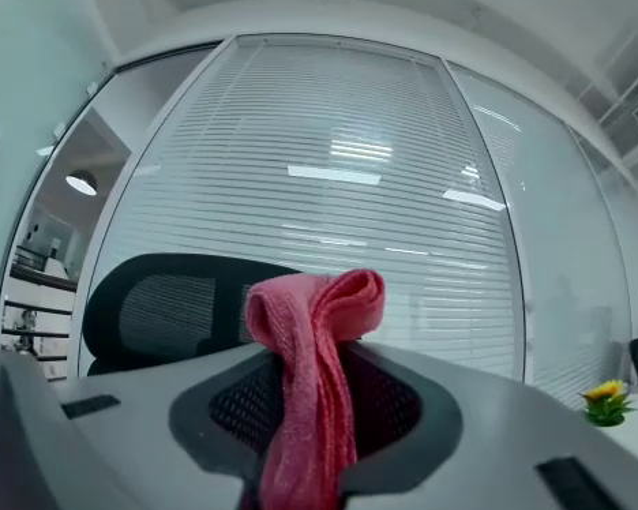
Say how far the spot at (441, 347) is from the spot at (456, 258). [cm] Just about 20.7 centimeters.
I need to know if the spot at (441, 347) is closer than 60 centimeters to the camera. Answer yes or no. Yes.
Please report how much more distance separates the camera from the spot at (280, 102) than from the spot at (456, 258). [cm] 15.2 centimeters farther.
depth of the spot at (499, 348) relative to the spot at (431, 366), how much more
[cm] 30.3 centimeters behind.
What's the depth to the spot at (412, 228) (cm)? 46.0 centimeters.
